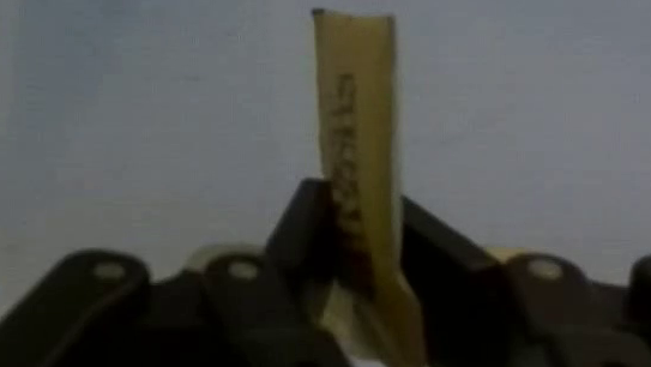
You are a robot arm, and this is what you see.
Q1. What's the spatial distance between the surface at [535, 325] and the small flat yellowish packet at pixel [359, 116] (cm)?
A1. approx. 4.3 centimeters

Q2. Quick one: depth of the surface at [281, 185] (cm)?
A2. approx. 26.3 centimeters

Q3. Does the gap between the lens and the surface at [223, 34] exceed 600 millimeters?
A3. no

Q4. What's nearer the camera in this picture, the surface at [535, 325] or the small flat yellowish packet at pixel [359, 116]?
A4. the surface at [535, 325]

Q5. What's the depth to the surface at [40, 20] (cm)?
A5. approx. 25.0 centimeters

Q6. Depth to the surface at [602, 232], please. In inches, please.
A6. approx. 10.8 inches

